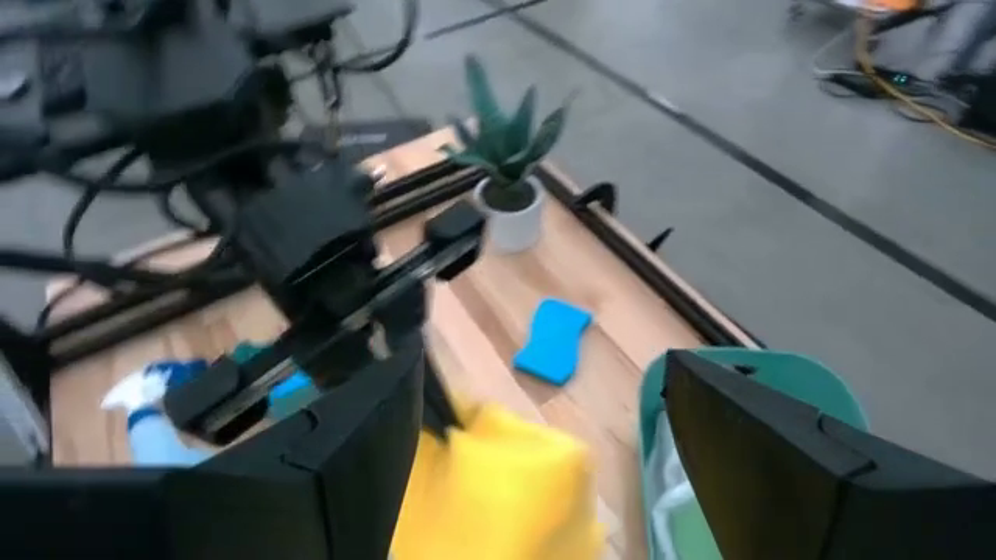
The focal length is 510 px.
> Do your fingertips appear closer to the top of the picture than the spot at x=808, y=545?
Yes.
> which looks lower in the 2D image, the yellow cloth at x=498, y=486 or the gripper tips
The yellow cloth at x=498, y=486.
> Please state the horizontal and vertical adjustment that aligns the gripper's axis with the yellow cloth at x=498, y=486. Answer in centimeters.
Left 1.0 centimeters, down 11.1 centimeters.
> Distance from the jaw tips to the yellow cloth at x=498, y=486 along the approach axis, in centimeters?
8.6 centimeters.
